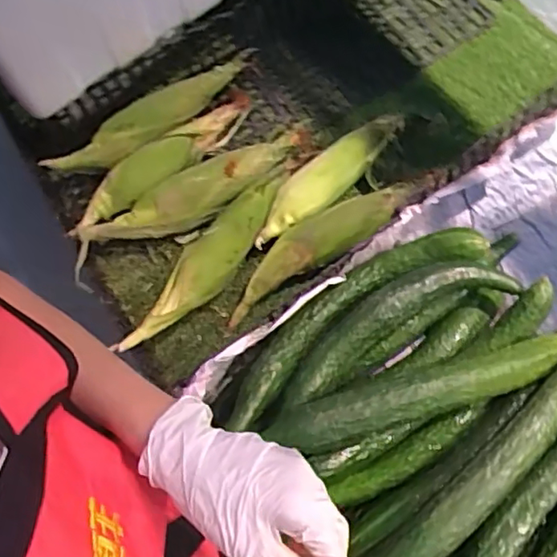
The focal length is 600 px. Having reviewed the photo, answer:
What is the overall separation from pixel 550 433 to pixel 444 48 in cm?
57.3

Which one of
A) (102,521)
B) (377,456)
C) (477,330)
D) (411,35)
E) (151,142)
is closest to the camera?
(102,521)

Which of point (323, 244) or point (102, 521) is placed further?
point (323, 244)

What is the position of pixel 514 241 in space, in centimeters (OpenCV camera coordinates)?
(29.0, -4.6, 72.9)

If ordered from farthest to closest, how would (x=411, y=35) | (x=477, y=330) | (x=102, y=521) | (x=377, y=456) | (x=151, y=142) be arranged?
1. (x=411, y=35)
2. (x=151, y=142)
3. (x=477, y=330)
4. (x=377, y=456)
5. (x=102, y=521)

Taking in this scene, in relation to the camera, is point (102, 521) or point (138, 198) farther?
point (138, 198)

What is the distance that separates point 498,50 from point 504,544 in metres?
0.684

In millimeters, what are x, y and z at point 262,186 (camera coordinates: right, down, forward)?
(-21, -124, 800)

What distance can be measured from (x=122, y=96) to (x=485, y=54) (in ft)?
1.752

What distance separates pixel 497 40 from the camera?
0.889 meters

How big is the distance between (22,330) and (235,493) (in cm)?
15.5

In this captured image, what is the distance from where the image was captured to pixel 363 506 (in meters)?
0.640

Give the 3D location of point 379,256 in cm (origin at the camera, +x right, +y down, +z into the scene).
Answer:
(12.2, -2.7, 72.0)

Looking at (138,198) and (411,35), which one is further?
(411,35)

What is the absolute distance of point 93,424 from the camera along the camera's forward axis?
1.274 feet

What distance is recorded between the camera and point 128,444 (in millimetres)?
391

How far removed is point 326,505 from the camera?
0.371 meters

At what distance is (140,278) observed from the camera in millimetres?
807

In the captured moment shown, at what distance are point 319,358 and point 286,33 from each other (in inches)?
20.42

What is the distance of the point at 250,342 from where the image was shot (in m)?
0.674

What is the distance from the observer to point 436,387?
0.617 meters

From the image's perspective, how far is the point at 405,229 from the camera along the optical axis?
0.779m

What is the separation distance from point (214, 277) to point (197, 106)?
0.818 ft
